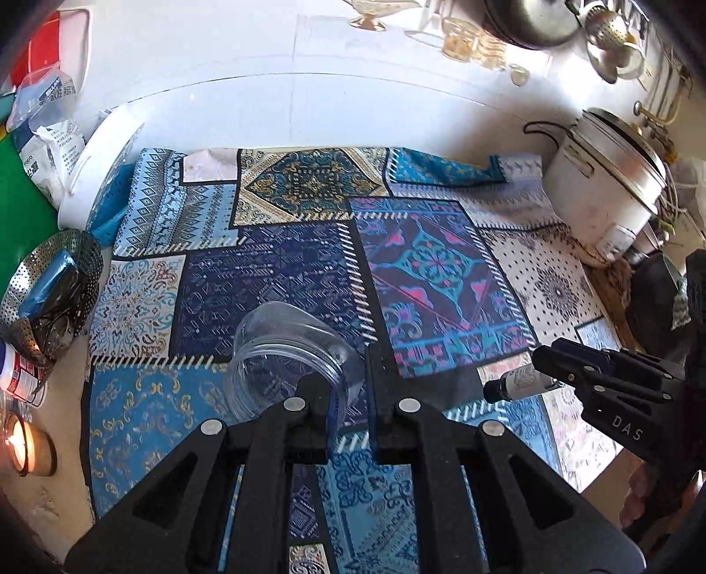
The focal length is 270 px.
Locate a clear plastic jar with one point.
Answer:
[282, 348]

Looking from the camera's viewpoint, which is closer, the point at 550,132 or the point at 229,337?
the point at 229,337

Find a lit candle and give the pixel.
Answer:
[22, 446]

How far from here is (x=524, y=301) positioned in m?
0.305

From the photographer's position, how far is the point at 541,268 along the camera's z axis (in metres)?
0.353

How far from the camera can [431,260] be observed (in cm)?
32.7

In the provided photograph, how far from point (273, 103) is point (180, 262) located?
0.243 meters

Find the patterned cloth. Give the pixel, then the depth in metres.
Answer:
(274,282), 0.288 metres

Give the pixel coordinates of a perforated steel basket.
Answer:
(89, 266)

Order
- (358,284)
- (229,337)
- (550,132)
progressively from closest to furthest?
(229,337)
(358,284)
(550,132)

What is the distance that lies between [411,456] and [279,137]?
403 mm

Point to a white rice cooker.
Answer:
(605,186)

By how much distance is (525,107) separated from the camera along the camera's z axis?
335mm

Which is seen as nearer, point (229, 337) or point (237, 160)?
point (229, 337)

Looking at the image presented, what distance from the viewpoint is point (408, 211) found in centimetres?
37.9

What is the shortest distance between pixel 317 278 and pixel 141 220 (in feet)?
0.887

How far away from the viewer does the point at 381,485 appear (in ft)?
0.570

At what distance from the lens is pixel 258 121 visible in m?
0.315

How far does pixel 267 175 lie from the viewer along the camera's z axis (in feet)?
1.308

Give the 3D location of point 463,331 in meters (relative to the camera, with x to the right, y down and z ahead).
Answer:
(0.118, 0.049, 0.269)

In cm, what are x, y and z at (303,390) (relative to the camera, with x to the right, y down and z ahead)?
(-1.7, 3.7, 8.8)

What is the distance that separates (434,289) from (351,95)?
0.284 metres
